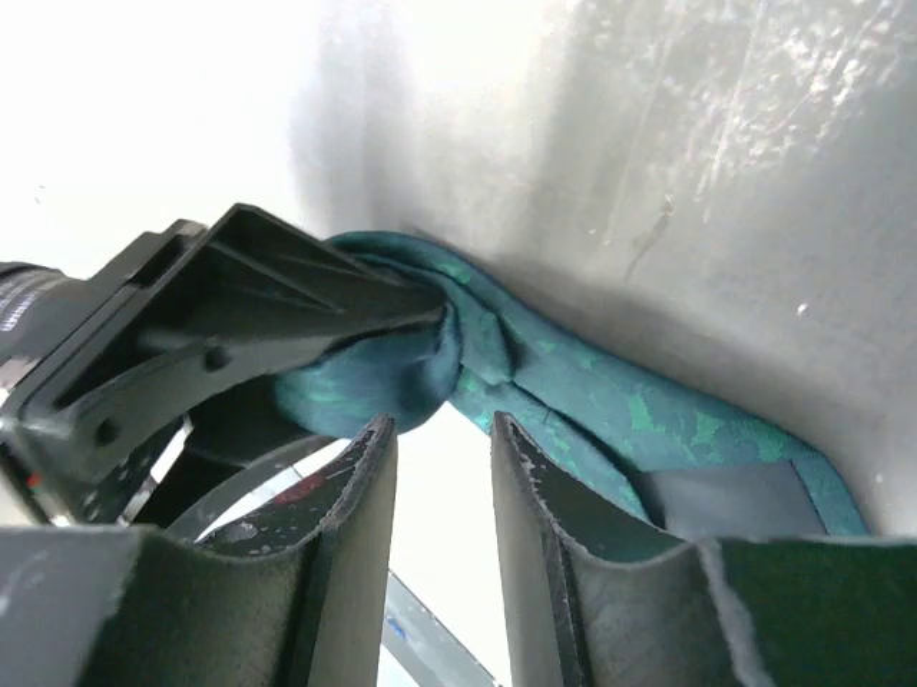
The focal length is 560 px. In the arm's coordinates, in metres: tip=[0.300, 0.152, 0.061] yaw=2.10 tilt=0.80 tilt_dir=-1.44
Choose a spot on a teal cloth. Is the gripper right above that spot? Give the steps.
Teal cloth: pixel (606, 418)
Where the gripper would land: (545, 355)
Offset right in the picture ≈ 0.025 m
Offset up in the picture ≈ -0.011 m
Picture right, in the arm's axes = (cos(yaw), sin(yaw)) = (cos(2.10), sin(2.10)) = (-0.505, 0.863)
Picture up, in the arm's axes = (-sin(yaw), cos(yaw)) = (-0.863, -0.505)
Move = offset right × picture right + offset up × picture up = 0.025 × (-0.505, 0.863) + (-0.011) × (-0.863, -0.505) = (-0.003, 0.027) m
New position = tip + move = (0.300, 0.152) + (-0.003, 0.027) = (0.297, 0.179) m
Length of the move = √((-0.003)² + 0.027²) = 0.027 m
Lined up (within 0.02 m)? 0.027 ≥ 0.02, so no
